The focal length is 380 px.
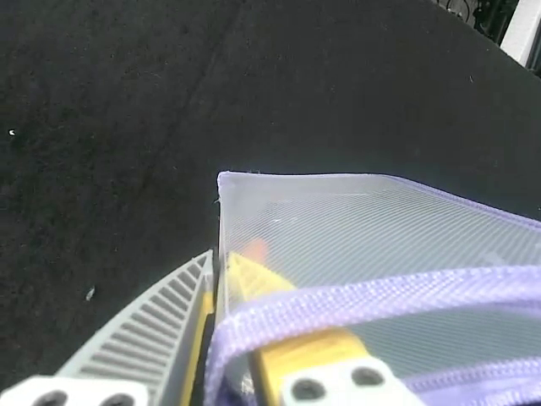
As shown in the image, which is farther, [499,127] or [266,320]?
[499,127]

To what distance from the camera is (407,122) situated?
30.2 cm

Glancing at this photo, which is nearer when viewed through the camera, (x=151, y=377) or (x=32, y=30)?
(x=151, y=377)

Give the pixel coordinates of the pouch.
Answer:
(355, 236)

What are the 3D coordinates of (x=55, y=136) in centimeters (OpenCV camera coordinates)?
(-13.6, -4.1, 25.6)

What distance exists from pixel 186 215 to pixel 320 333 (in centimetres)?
18.8

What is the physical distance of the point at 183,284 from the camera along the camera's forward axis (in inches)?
4.80

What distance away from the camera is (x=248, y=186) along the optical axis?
26.3 cm

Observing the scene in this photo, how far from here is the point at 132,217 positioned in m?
0.263

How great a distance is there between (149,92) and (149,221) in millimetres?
89

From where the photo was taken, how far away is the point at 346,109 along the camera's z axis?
293mm

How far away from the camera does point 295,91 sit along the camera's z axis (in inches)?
11.27

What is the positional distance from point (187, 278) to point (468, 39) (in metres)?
0.311

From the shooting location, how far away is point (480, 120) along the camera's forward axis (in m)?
0.315

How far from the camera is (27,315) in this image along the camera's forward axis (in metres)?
0.250

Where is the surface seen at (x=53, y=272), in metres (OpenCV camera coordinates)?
(-0.136, 0.049, 0.254)

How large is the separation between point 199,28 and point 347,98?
0.392ft

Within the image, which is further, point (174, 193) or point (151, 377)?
point (174, 193)
